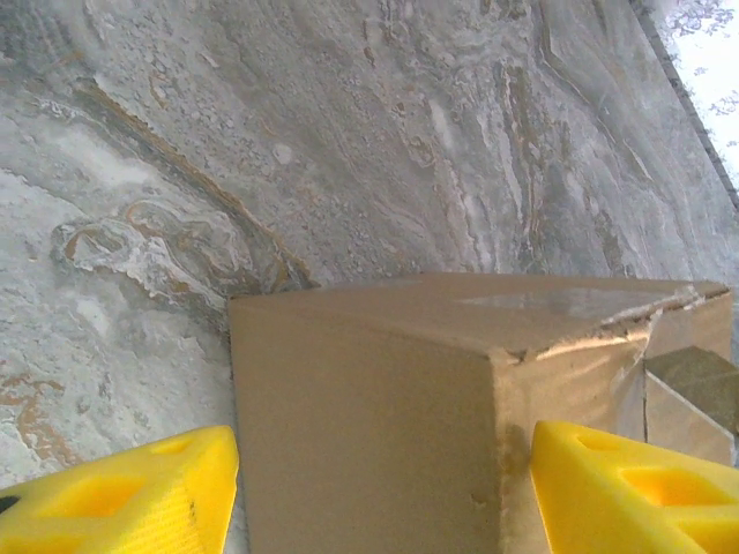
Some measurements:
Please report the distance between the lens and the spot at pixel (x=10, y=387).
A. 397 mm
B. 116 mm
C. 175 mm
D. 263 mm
C
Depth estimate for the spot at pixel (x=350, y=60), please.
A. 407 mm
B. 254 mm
B
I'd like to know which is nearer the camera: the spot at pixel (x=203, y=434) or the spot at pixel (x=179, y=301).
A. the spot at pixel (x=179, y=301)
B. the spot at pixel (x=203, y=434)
B
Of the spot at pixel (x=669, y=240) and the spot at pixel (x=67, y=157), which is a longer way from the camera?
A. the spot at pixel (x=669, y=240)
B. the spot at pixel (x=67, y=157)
A
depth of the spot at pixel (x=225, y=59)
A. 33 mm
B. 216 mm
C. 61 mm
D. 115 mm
B
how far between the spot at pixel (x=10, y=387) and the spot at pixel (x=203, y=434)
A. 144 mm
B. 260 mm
A
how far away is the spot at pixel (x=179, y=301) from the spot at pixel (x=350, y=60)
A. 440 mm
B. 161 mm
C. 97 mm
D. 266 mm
B
